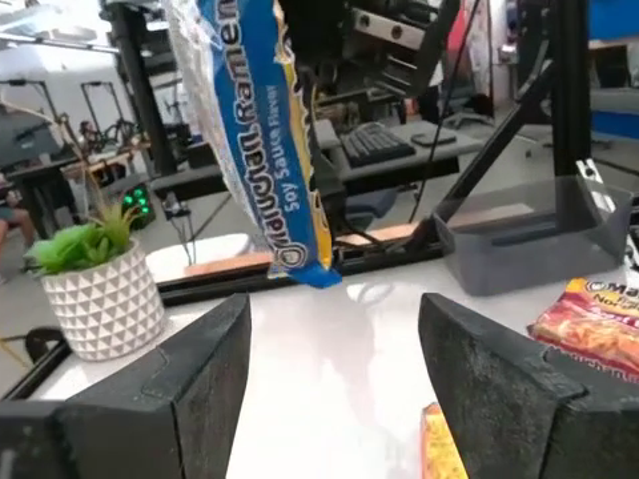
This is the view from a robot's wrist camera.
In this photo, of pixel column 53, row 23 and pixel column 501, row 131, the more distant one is pixel column 53, row 23.
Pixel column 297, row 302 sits 0.592 meters from the camera.
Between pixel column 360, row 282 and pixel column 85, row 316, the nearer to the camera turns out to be pixel column 85, row 316.
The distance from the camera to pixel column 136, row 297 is 0.555 meters.
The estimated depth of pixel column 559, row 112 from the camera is 0.564 meters.
